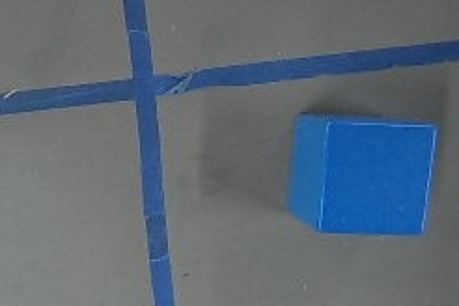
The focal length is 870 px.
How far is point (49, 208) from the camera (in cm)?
42.1
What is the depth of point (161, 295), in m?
0.43
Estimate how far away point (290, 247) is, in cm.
43.0
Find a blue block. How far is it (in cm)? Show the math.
Pixel: (361, 170)
Endpoints: (291, 171), (429, 181)
Size in the image = √((429 - 291)² + (181 - 171)²) = 138 px
Real size ≈ 6.3 cm
Depth = focal length × real size / size in the image = 870 × 6.3 / 138 = 39.7 cm
